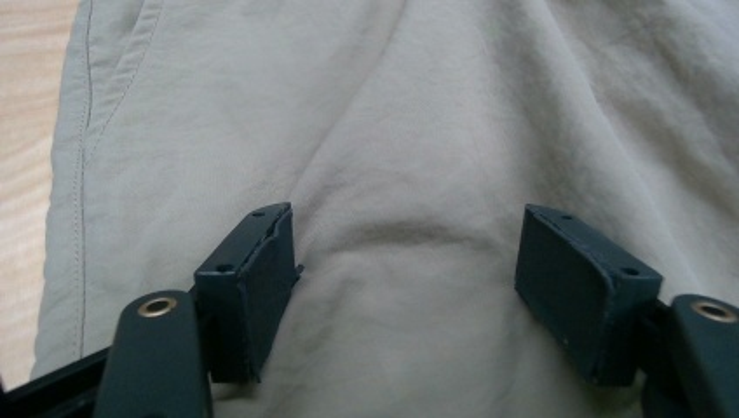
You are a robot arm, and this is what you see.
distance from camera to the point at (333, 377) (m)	0.089
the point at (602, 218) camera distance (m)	0.108
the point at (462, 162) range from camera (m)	0.123
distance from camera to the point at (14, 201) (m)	0.121
